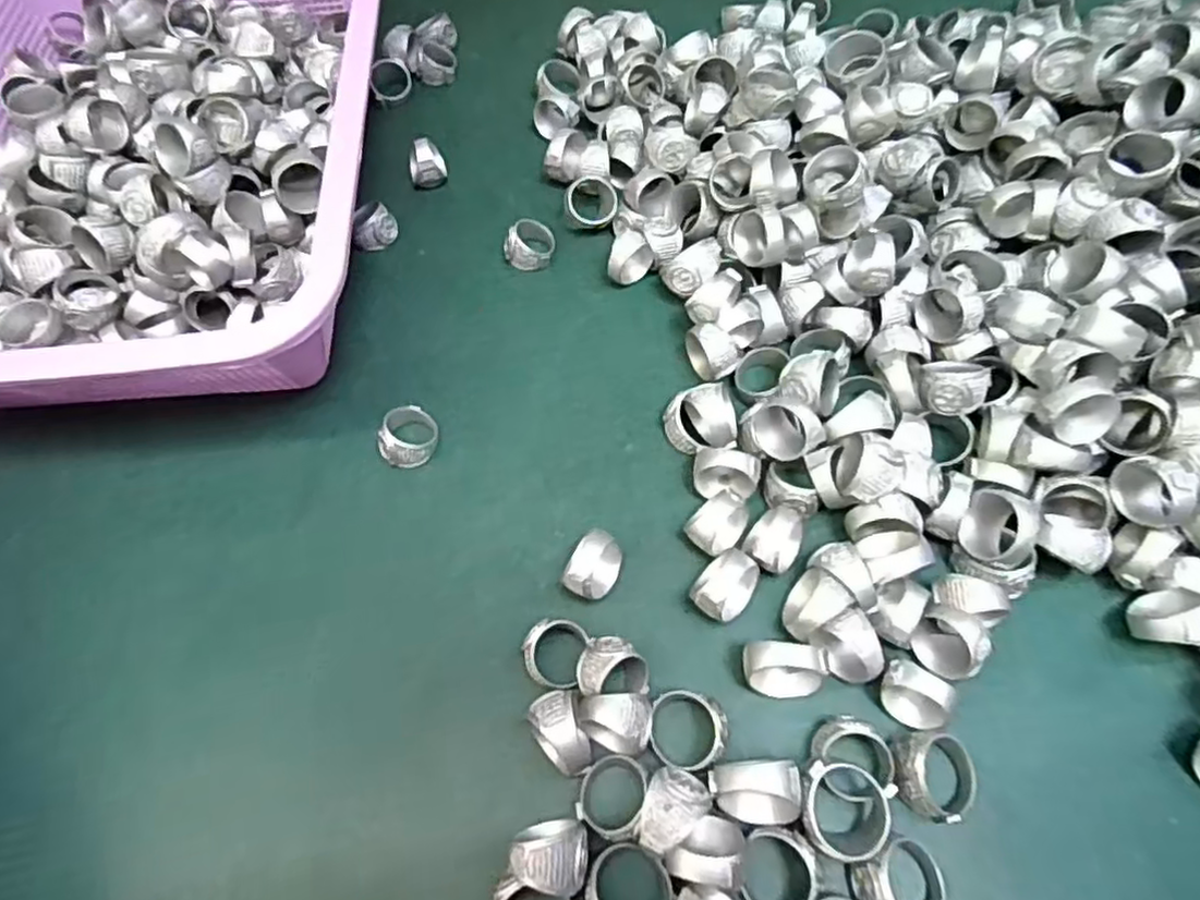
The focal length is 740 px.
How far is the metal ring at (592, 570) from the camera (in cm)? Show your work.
Opposite edges: (611, 535), (577, 598)
Real size ≈ 2.7 cm
Size in the image = √((611 - 577)² + (598 - 535)²) = 72 px
Distance = focal length · real size / size in the image = 740 · 2.7 / 72 = 27.8 cm
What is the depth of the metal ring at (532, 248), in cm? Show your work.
Opposite edges: (528, 218), (528, 272)
Real size ≈ 2.7 cm
Size in the image = 272 - 218 = 54 px
Distance = focal length · real size / size in the image = 740 · 2.7 / 54 = 37.0 cm
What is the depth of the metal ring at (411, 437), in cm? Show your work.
Opposite edges: (408, 405), (408, 470)
Real size ≈ 2.8 cm
Size in the image = 470 - 405 = 65 px
Distance = focal length · real size / size in the image = 740 · 2.8 / 65 = 31.9 cm
